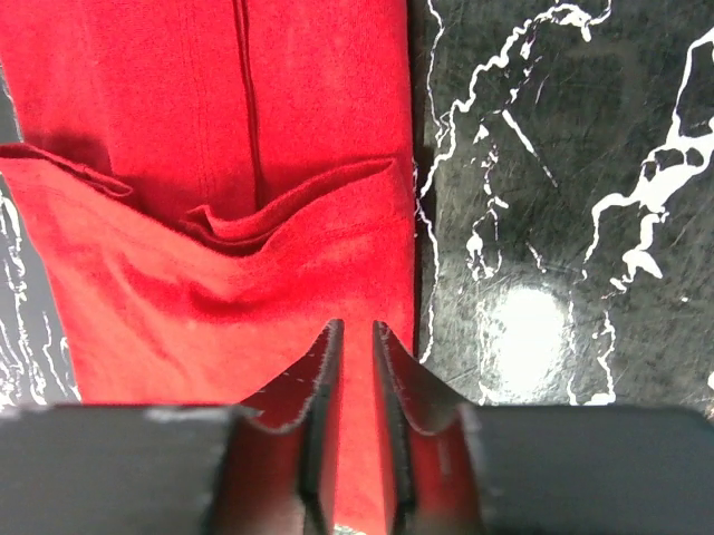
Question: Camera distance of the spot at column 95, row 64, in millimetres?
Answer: 188 mm from the camera.

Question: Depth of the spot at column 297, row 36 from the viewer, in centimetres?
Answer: Looks like 16 cm.

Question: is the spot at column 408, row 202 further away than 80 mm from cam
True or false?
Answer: True.

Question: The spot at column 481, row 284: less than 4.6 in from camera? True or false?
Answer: False.

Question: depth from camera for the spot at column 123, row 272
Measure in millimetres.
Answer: 228 mm.

